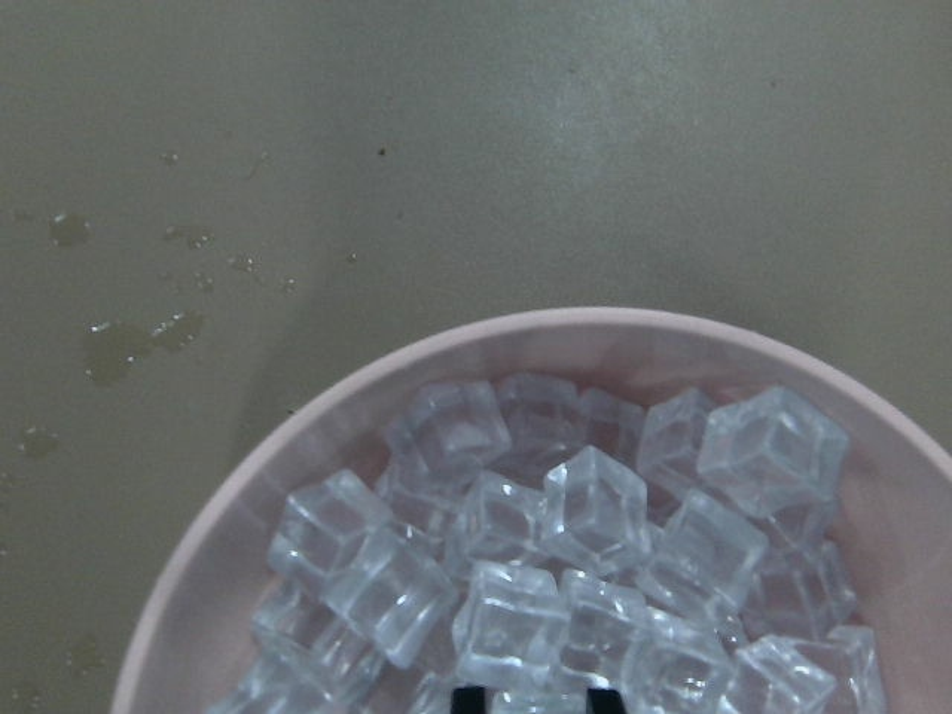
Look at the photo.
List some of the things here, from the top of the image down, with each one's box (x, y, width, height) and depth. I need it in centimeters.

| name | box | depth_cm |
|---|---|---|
| pink bowl | [112, 308, 840, 406] | 15.4 |
| clear plastic cube | [489, 373, 96, 115] | 18.3 |
| clear plastic cube | [387, 381, 125, 91] | 17.6 |
| clear plastic cube | [698, 387, 151, 131] | 15.4 |
| clear plastic cube | [637, 388, 78, 115] | 17.4 |
| clear plastic cube | [579, 388, 65, 81] | 18.6 |
| clear plastic cube | [541, 446, 111, 131] | 17.8 |
| clear plastic cube | [268, 470, 125, 129] | 17.5 |
| clear plastic cube | [445, 472, 101, 107] | 17.9 |
| clear plastic cube | [635, 491, 133, 132] | 17.5 |
| clear plastic cube | [324, 528, 134, 140] | 17.6 |
| clear plastic cube | [742, 541, 115, 99] | 18.1 |
| clear plastic cube | [452, 562, 116, 128] | 17.1 |
| clear plastic cube | [552, 570, 98, 122] | 17.4 |
| clear plastic cube | [253, 582, 132, 120] | 17.5 |
| clear plastic cube | [622, 608, 111, 106] | 17.4 |
| clear plastic cube | [793, 625, 95, 89] | 18.0 |
| clear plastic cube | [717, 635, 119, 79] | 17.7 |

